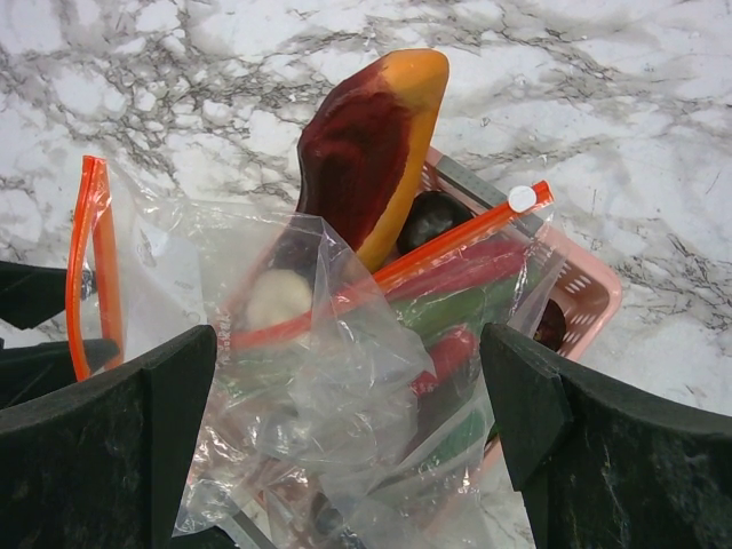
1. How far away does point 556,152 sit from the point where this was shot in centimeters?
36.2 cm
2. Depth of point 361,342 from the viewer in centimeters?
26.5 cm
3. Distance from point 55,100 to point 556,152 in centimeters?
54.4 cm
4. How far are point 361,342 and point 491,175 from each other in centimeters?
19.5 cm
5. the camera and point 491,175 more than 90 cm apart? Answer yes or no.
No
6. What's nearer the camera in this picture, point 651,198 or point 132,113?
Point 651,198
